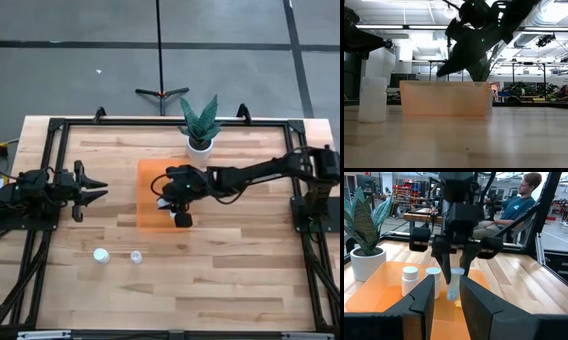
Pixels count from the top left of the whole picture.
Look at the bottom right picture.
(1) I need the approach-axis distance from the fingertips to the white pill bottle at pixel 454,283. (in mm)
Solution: around 153mm
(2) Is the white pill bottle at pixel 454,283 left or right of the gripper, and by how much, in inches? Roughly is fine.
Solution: 1in right
